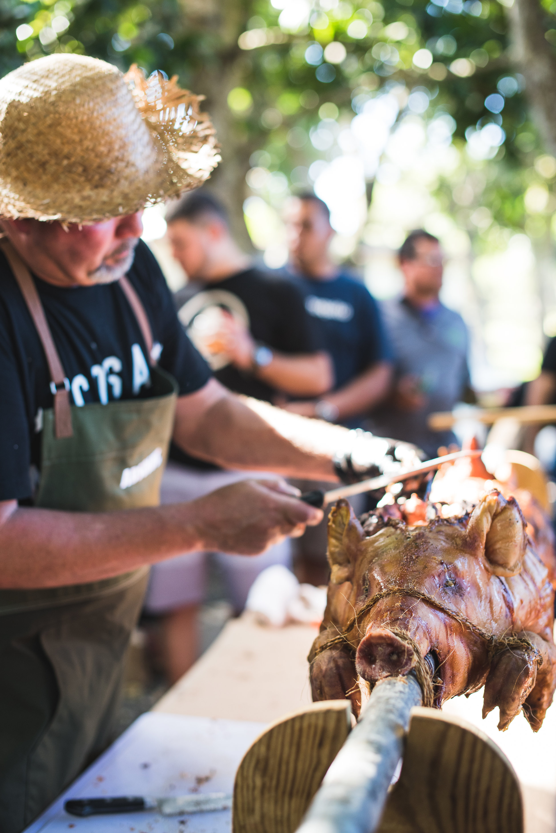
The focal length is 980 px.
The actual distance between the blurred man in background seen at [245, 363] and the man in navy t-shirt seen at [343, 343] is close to 53 cm.
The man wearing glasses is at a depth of 340 cm.
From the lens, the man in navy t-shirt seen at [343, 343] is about 327 cm away.
